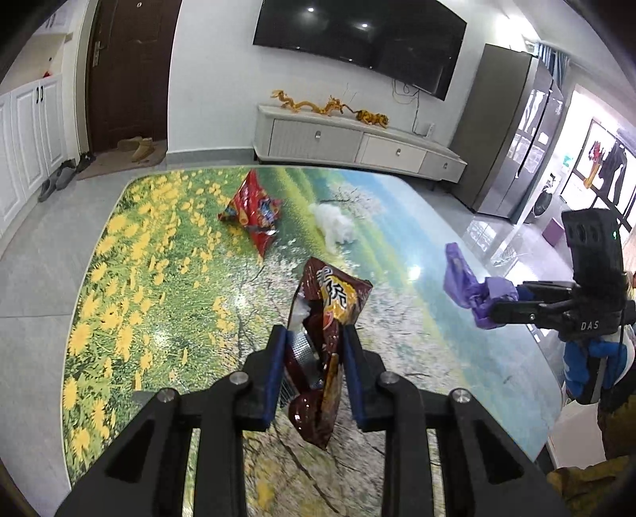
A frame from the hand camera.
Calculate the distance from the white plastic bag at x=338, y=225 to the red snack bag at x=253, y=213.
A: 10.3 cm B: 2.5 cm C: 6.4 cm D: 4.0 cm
A
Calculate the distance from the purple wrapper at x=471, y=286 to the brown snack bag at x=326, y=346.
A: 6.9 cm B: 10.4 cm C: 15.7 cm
C
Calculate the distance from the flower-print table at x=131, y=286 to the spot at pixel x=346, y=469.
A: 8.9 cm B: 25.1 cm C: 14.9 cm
B
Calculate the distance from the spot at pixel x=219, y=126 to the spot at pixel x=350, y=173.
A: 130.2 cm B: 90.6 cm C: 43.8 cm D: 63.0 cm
A
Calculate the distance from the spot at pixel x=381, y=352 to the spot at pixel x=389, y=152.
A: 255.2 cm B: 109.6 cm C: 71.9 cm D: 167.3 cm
D
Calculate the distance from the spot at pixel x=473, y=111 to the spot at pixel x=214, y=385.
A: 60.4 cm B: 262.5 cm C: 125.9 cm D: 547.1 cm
B
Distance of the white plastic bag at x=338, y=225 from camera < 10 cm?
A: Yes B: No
B
